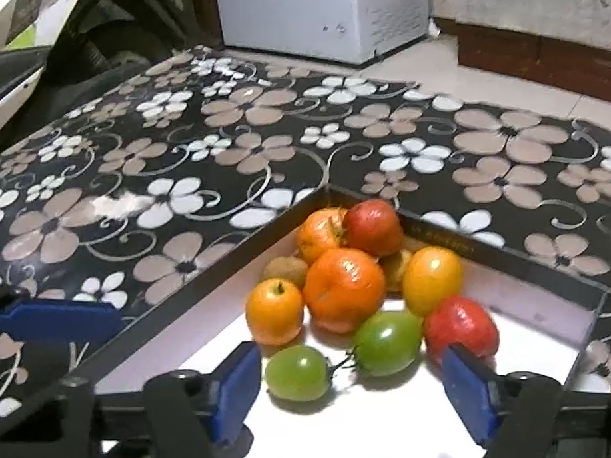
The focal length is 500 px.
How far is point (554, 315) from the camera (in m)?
0.232
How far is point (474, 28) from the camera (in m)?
1.708
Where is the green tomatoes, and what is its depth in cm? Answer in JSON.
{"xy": [299, 373], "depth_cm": 21.2}
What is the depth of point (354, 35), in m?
1.765
